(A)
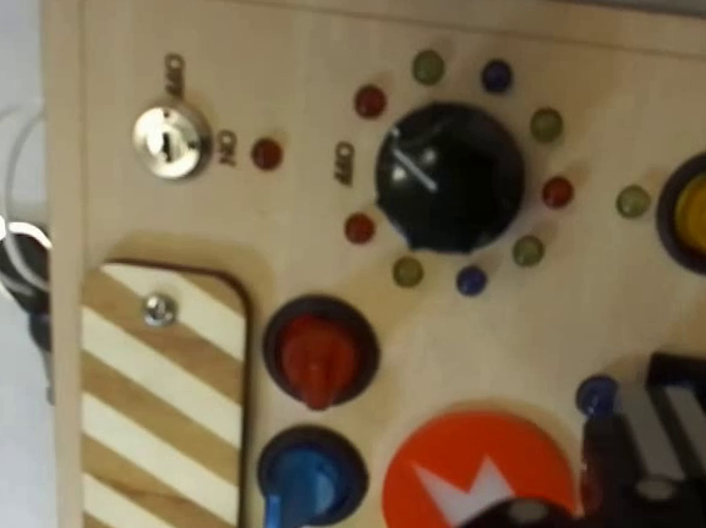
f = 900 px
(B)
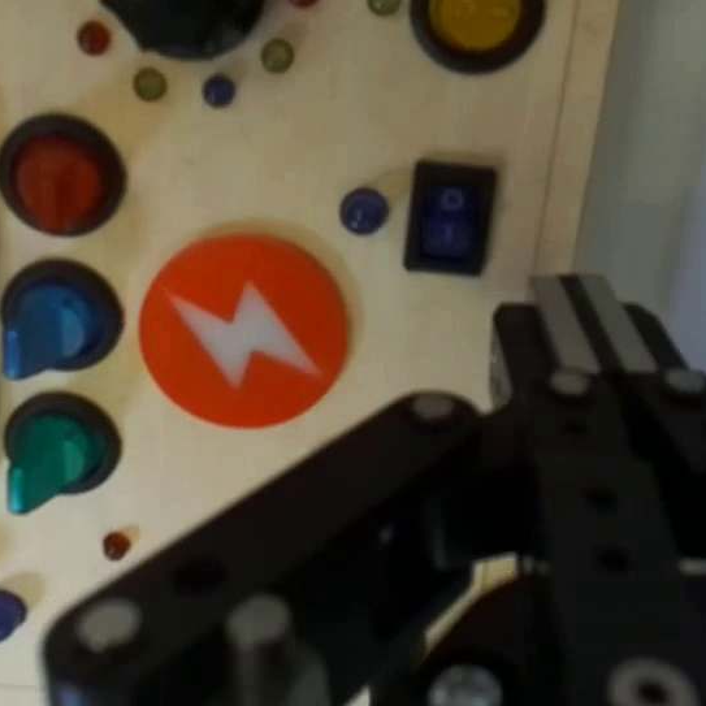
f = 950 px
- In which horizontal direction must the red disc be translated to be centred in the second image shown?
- Right
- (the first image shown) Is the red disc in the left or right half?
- Right
